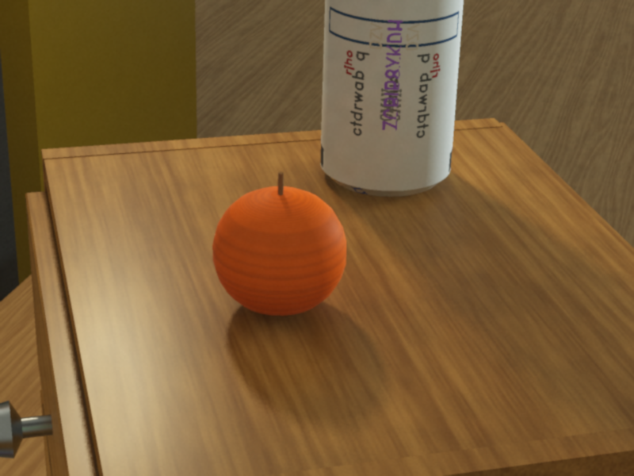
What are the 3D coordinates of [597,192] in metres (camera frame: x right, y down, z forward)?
(0.697, -0.113, 3.345)

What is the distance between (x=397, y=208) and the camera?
712 mm

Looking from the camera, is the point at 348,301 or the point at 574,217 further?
the point at 574,217

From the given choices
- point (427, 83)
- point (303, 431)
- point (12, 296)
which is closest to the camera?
point (303, 431)

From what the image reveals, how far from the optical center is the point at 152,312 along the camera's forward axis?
60.3 cm

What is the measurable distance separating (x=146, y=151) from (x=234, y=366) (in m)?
0.240

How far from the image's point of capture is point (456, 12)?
2.271ft

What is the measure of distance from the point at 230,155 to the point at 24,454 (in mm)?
526

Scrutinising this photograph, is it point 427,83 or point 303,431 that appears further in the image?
point 427,83

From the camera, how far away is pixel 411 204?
0.717 metres

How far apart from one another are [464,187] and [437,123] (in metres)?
0.046

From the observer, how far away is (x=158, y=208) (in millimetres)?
704

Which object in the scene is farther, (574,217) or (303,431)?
(574,217)

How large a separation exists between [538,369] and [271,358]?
4.45 inches

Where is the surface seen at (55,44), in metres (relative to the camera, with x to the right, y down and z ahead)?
(-0.344, -0.255, 1.767)

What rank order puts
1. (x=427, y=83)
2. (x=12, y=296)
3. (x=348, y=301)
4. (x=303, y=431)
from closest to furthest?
(x=303, y=431) → (x=348, y=301) → (x=427, y=83) → (x=12, y=296)

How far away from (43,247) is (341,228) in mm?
182

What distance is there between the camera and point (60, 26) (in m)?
1.775

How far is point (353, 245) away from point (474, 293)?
73mm

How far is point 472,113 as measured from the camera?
3827 millimetres

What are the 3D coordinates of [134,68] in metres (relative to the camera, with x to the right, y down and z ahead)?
(-0.275, -0.255, 2.025)

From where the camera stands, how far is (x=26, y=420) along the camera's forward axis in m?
0.643

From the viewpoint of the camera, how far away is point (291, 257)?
57.2 cm
